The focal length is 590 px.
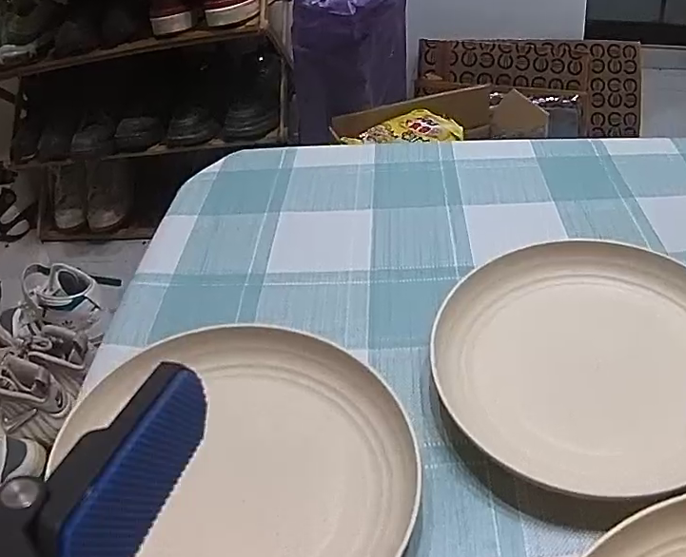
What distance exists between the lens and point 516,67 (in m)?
1.10

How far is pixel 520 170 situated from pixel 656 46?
1.65 metres

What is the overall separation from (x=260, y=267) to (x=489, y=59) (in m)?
0.88

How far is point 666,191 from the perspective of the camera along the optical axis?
0.45m

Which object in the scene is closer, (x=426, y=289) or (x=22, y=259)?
(x=426, y=289)

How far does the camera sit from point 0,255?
4.016 feet

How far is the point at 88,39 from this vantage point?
0.93 m

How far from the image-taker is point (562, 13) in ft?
3.50

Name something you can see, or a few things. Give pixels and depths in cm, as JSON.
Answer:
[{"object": "purple bag", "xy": [348, 42], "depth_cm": 84.2}, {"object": "checked tablecloth", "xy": [416, 182], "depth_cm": 49.4}]

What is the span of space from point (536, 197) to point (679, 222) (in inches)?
4.83

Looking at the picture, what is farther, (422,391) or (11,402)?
(11,402)

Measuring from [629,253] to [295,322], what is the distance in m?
0.23

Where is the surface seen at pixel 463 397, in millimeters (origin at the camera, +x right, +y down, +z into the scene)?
(64, 66, 311)

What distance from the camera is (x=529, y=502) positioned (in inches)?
10.41

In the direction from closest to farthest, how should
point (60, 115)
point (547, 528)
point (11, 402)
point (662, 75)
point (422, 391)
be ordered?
1. point (547, 528)
2. point (422, 391)
3. point (11, 402)
4. point (60, 115)
5. point (662, 75)

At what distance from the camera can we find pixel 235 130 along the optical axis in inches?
40.22

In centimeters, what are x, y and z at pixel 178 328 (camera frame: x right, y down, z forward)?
(-11.2, 3.6, 38.7)

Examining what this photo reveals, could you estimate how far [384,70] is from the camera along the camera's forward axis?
3.203ft
